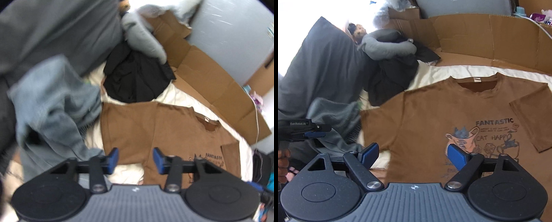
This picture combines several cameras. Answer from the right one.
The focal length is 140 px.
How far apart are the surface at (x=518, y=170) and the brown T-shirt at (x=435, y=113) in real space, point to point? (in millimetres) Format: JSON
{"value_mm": 376}
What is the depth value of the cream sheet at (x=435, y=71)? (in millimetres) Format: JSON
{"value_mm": 563}
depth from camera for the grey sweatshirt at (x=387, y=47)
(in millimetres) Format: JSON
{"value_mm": 545}
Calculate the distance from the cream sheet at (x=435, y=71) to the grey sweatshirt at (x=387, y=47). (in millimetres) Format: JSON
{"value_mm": 232}
